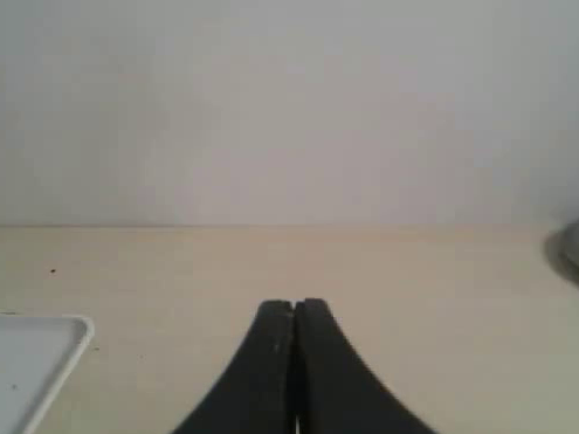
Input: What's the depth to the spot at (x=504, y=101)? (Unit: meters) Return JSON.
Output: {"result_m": 0.620}
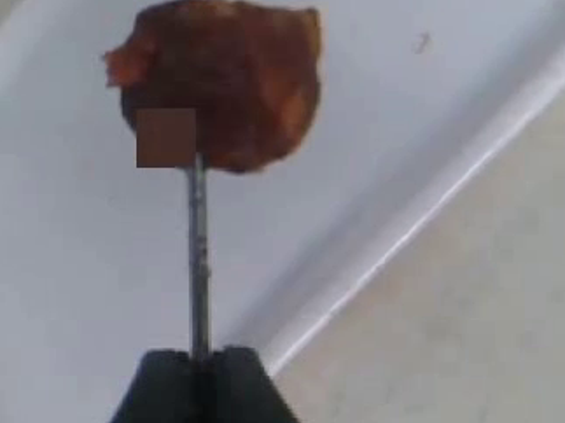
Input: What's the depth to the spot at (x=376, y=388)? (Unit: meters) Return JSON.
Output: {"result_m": 0.211}
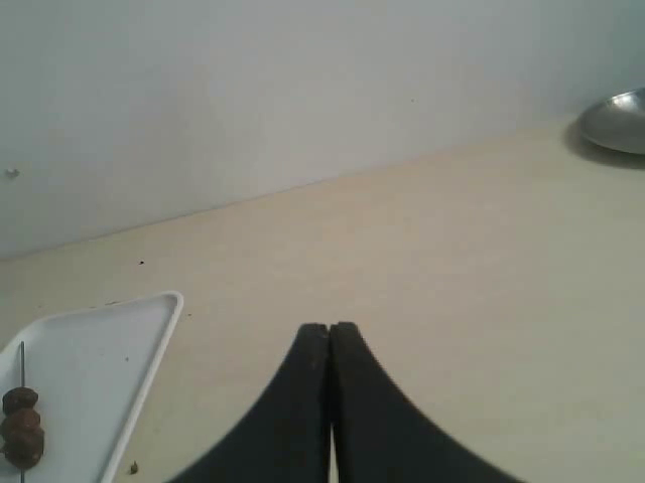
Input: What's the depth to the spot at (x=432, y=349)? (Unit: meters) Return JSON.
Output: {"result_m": 0.373}
